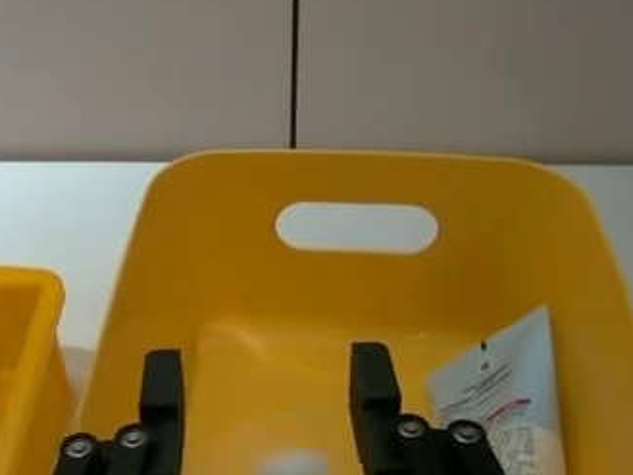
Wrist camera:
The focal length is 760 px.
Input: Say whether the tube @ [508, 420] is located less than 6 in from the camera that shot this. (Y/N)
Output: N
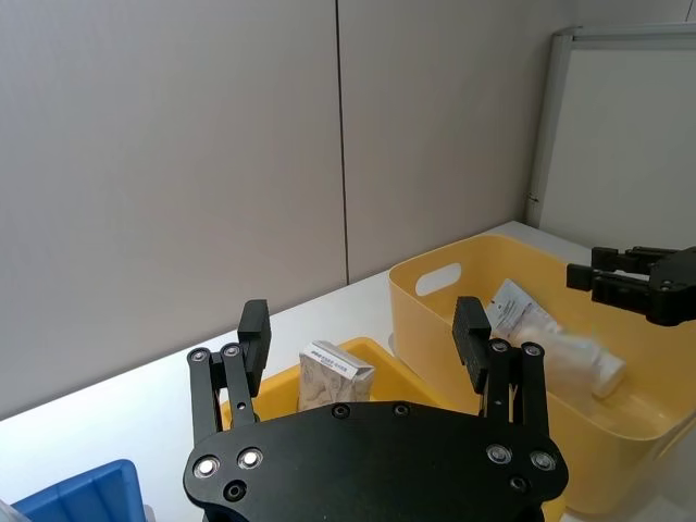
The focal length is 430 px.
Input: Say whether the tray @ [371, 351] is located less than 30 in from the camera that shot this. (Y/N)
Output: Y
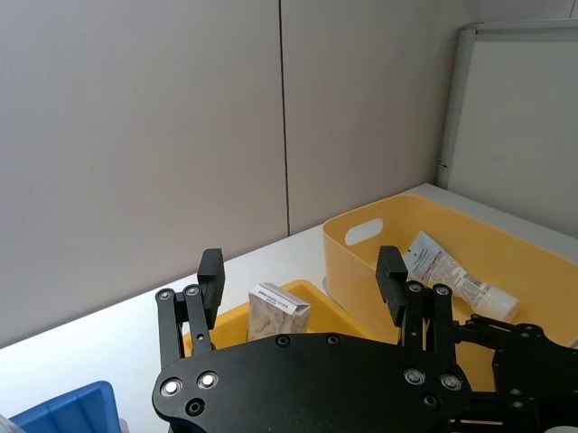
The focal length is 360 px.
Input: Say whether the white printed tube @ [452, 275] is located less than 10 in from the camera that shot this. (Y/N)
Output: N
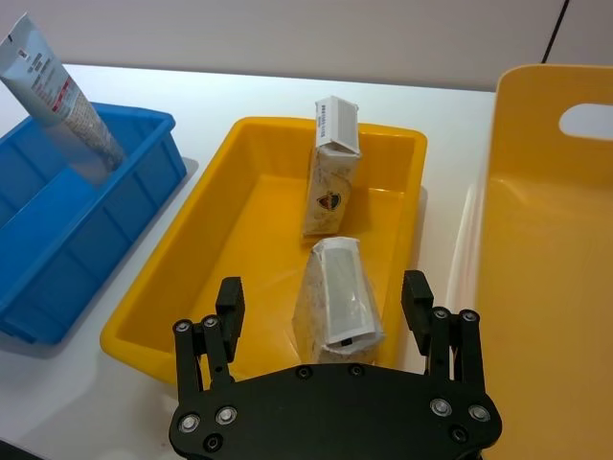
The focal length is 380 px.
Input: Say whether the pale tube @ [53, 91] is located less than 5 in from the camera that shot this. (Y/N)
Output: N
